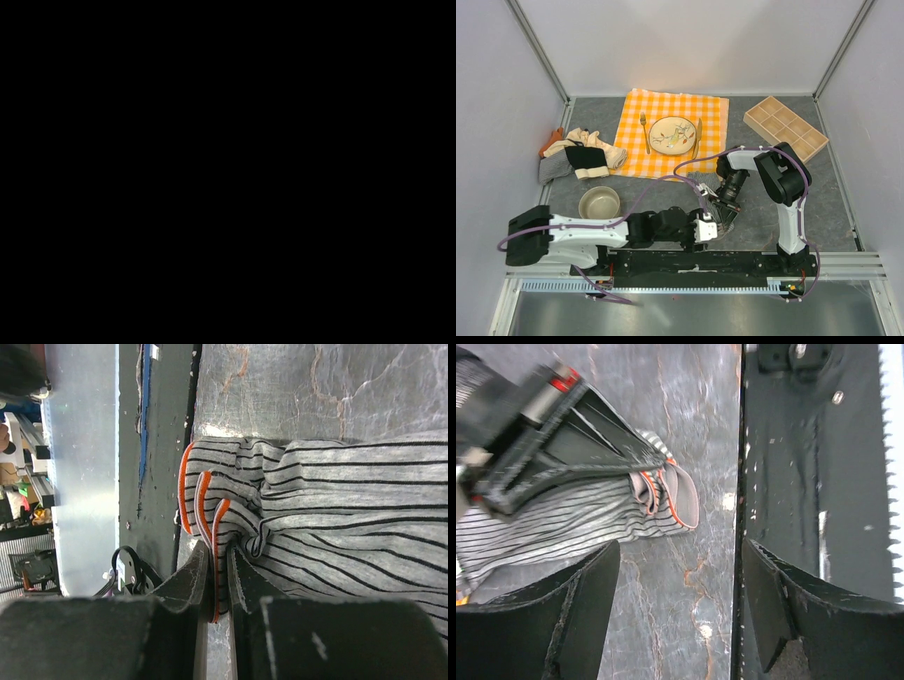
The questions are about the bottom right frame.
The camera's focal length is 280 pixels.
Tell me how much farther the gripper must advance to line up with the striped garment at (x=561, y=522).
Approx. 7.2 centimetres.

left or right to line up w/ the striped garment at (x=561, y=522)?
left

